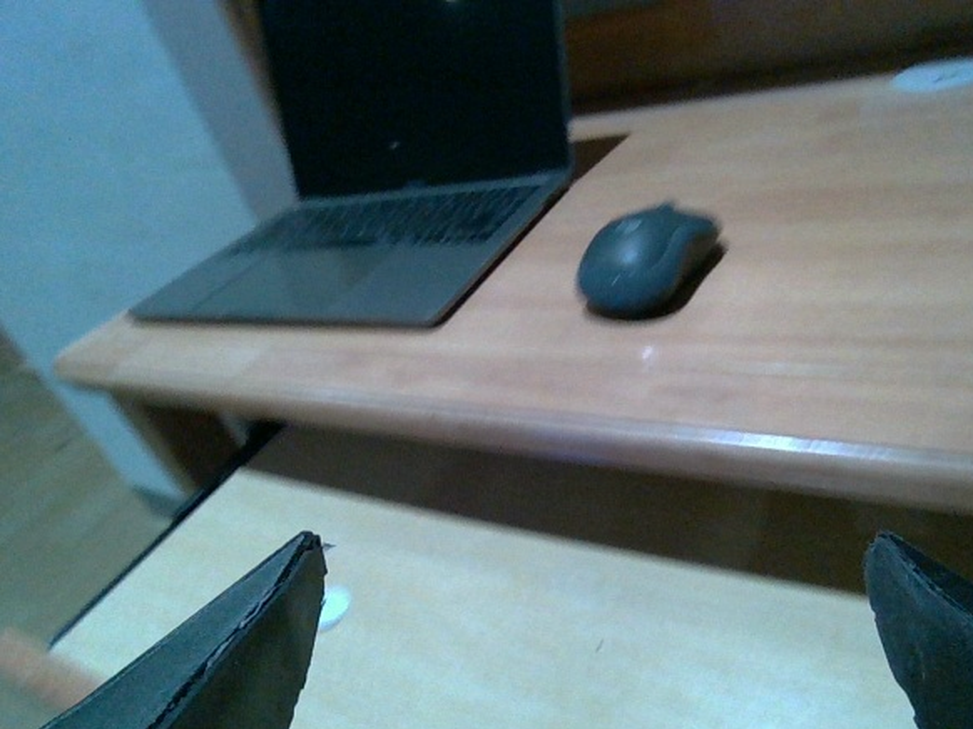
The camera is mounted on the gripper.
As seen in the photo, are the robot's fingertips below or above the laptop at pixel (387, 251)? Below.
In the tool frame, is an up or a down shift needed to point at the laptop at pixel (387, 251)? Down.
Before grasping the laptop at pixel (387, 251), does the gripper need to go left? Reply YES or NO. YES.
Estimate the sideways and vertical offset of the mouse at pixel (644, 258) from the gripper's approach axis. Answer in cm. 4.1 cm to the right / 2.3 cm down.
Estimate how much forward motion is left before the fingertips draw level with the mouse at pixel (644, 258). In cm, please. 22.2 cm.
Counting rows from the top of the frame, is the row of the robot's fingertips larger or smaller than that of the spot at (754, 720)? Smaller.
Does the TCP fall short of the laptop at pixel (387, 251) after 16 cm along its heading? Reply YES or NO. YES.
